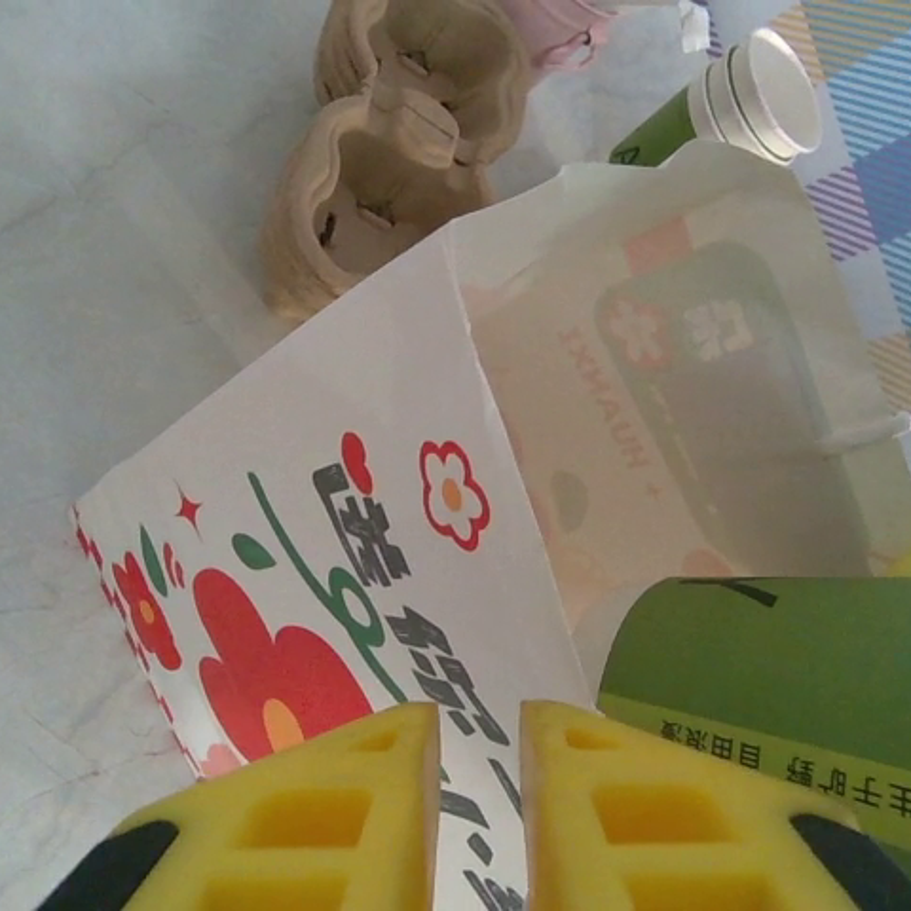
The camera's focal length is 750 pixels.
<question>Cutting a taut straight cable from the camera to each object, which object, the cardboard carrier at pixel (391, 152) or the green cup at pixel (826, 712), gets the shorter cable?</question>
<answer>the green cup</answer>
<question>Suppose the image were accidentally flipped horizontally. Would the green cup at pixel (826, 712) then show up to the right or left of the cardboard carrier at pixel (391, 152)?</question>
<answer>left</answer>
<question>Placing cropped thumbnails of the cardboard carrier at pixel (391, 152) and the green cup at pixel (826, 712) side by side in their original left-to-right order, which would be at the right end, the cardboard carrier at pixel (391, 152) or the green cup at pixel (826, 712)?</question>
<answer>the green cup</answer>
